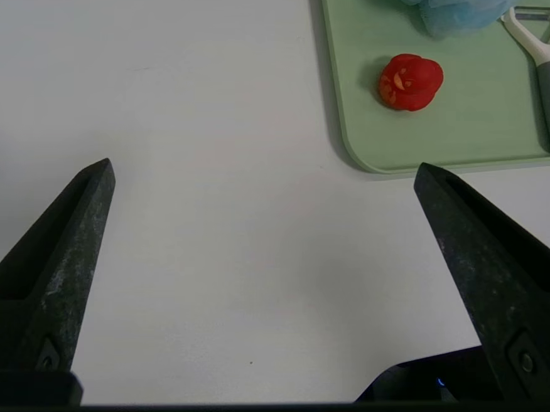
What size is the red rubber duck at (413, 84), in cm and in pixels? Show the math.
Actual size: about 4.5 cm
Edge pixels: (381, 74), (436, 92)
Size in the image = sqrt((436 - 381)^2 + (92 - 74)^2) = 58 px
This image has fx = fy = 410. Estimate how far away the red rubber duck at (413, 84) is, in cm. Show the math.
Distance from the camera = focal length * actual size / size in the image = 410 * 4.5 / 58 = 31.8 cm
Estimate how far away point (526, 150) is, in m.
0.354
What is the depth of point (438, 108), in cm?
34.0
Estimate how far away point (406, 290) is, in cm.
31.1
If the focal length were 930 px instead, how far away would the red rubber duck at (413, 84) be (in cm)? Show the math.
Distance from the camera = focal length * actual size / size in the image = 930 * 4.5 / 58 = 72.2 cm
